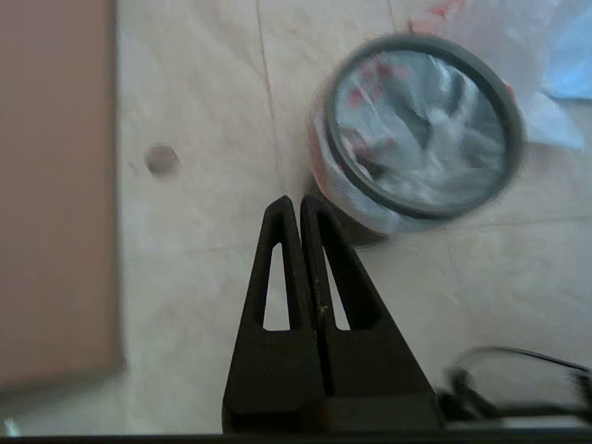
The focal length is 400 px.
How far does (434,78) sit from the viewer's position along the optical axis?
1.874ft

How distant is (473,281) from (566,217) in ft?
0.832

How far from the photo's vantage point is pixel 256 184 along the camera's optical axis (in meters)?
0.747

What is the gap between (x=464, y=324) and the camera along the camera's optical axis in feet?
2.430

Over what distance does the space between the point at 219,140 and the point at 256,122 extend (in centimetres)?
8.4

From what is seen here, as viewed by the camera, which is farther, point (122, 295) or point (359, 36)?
point (359, 36)

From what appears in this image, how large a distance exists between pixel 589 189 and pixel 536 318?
31.2 cm

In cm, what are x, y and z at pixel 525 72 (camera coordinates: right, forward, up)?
(41.4, 76.9, 27.2)

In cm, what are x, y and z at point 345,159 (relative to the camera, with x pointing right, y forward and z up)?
(5.6, 47.9, 7.3)

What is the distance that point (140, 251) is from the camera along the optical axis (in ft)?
2.211

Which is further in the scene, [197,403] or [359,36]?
[359,36]

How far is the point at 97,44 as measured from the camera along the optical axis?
680mm

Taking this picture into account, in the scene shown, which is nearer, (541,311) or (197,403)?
(197,403)

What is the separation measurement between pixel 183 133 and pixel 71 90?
223 mm

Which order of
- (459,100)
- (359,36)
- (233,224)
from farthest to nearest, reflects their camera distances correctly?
(359,36), (233,224), (459,100)

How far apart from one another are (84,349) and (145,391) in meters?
0.135

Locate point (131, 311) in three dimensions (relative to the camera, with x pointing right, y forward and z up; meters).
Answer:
(-0.274, 0.644, -0.148)

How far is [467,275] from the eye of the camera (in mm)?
770

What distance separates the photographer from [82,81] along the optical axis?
602 millimetres

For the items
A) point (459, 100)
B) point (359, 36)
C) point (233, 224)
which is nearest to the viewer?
point (459, 100)

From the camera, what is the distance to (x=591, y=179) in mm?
883

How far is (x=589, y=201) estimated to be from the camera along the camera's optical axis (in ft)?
2.844

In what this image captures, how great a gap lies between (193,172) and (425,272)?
0.464 m
